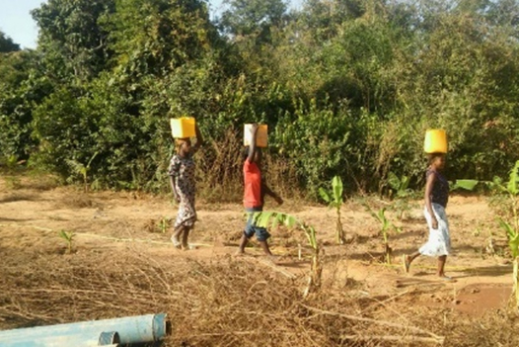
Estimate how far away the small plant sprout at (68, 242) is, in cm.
758.6
